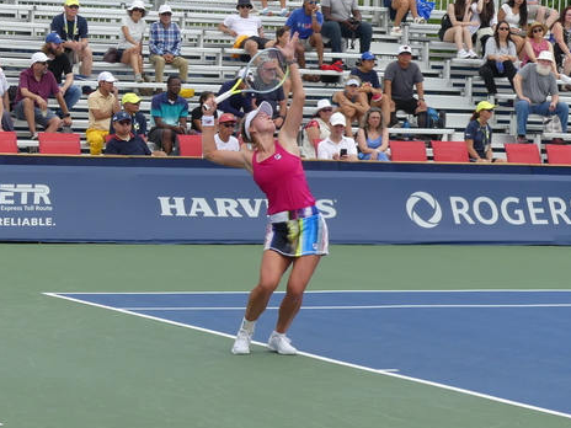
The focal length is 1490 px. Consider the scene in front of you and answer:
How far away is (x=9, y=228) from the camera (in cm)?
1892

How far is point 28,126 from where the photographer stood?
73.0ft

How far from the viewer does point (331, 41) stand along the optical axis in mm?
26017

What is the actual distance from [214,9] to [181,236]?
9005mm

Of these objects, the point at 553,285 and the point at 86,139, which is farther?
the point at 86,139

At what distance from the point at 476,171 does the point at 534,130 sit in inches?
190

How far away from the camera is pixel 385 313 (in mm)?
14063

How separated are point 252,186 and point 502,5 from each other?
934 centimetres

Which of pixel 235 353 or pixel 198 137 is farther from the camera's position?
pixel 198 137

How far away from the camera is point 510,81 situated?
85.5ft

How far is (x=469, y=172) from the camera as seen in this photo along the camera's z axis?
831 inches

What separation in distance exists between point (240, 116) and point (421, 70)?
7.06 m

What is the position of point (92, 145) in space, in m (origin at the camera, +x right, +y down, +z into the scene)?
(-2.75, -0.98, 21.39)

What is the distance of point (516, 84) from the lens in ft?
82.0

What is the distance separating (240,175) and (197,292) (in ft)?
16.3

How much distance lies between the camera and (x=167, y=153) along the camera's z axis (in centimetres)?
2141

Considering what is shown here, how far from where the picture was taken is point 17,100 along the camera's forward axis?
2249cm

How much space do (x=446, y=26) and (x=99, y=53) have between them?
6.40m

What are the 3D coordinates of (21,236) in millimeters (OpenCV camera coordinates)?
(-3342, 289, 18946)

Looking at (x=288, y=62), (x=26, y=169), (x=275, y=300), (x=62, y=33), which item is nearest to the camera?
(x=288, y=62)

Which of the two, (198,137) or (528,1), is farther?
(528,1)

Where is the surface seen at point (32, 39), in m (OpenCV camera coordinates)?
(-4.28, -2.94, 25.35)

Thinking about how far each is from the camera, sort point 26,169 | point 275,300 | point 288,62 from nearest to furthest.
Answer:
point 288,62 < point 275,300 < point 26,169
